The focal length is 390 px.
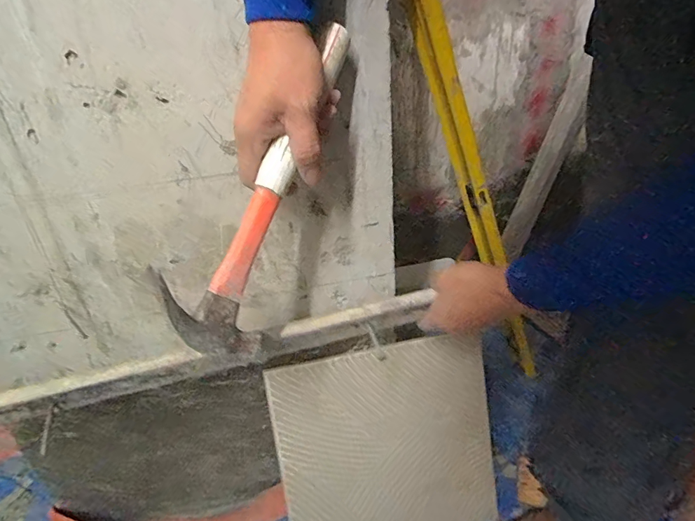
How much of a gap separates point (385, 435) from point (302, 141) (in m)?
0.416

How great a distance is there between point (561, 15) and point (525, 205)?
1.348 ft

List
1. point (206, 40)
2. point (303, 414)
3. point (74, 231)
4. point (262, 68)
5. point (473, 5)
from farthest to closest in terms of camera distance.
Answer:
point (473, 5), point (303, 414), point (74, 231), point (206, 40), point (262, 68)

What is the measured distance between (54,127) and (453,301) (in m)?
0.425

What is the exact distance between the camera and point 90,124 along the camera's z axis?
1.155 feet

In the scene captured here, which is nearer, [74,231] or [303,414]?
[74,231]

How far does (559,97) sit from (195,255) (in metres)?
0.918

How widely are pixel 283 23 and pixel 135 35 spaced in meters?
0.144

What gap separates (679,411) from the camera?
0.541 m

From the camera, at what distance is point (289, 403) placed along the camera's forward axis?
50.4cm

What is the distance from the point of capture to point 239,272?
317mm

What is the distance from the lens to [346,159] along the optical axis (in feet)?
1.384

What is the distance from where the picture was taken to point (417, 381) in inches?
21.52

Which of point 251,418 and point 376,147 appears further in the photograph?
point 251,418

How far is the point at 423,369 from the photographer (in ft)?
1.793

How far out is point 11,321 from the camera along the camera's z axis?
40.8cm

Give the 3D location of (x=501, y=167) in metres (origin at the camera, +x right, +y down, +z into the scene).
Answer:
(0.379, -0.233, 1.007)

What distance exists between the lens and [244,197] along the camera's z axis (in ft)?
1.330

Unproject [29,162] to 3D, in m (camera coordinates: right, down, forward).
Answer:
(-0.296, -0.091, 0.349)

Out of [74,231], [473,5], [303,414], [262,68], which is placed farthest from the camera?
[473,5]

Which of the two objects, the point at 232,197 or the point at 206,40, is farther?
the point at 232,197

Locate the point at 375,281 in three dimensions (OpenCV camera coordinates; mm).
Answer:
(33, 26, 493)

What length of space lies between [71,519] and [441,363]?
0.556m
